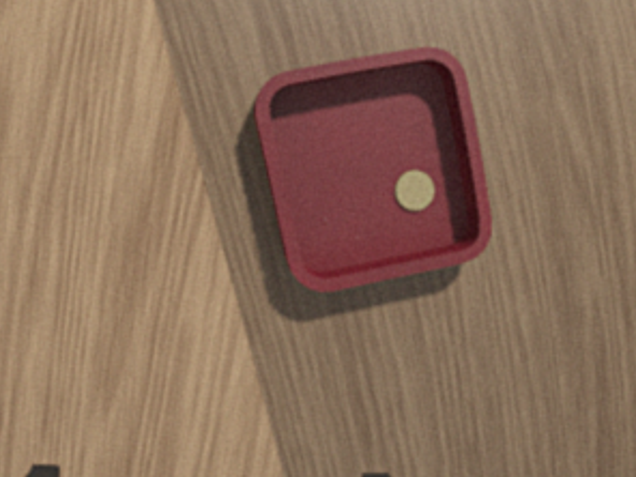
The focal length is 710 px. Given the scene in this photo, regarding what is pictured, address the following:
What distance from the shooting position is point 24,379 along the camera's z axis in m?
0.337

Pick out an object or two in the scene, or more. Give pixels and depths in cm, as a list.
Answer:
- tray (364,164): 34.2 cm
- coin (413,190): 34.5 cm

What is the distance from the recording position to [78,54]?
1.051 ft

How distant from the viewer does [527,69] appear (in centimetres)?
35.0

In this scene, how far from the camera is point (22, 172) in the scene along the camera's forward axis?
324 millimetres

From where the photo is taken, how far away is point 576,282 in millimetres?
369

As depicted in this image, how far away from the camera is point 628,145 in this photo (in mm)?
362

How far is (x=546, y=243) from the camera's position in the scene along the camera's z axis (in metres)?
0.363
